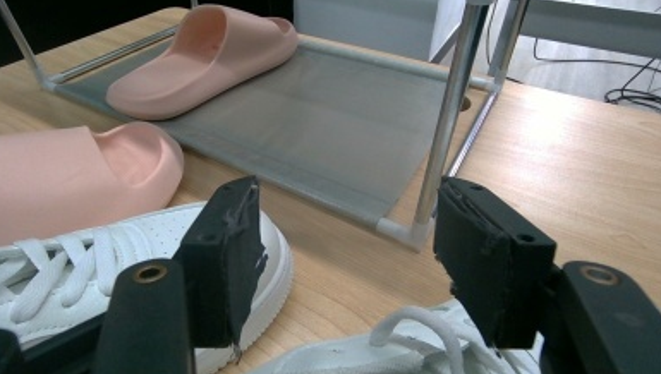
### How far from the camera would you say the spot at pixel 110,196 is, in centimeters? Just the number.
25.4

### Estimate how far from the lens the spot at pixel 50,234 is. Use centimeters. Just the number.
22.8

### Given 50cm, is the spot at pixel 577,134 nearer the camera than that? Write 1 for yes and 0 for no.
1

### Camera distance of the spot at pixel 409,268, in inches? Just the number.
10.2

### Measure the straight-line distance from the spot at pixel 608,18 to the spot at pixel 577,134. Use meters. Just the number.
1.360

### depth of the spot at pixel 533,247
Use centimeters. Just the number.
7.2

